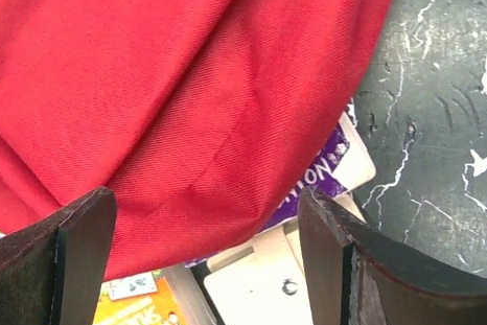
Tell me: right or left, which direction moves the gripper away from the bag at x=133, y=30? right
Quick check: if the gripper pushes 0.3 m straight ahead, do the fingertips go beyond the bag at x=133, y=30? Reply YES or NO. YES
